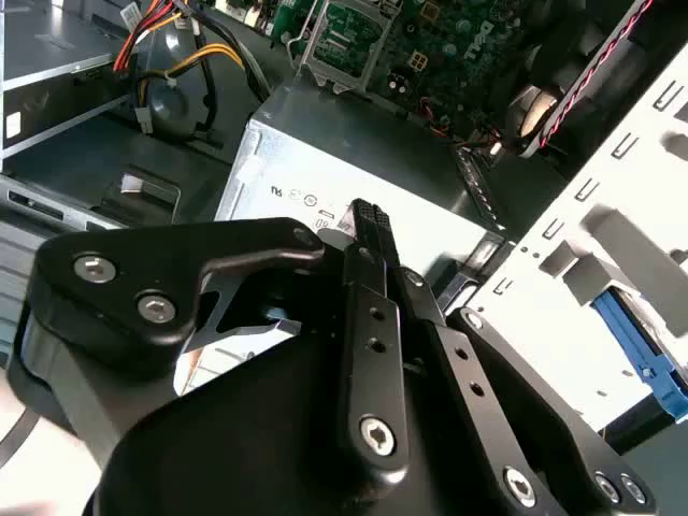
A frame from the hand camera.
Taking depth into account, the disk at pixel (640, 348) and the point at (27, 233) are 0.411 m apart.
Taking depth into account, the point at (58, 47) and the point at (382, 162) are 0.204 m apart.
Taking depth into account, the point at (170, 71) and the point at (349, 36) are 0.122 m apart.
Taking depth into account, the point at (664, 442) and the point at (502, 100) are 2.130 m apart.
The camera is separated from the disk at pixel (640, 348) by 0.320 m.
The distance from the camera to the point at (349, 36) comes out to 0.291 m.
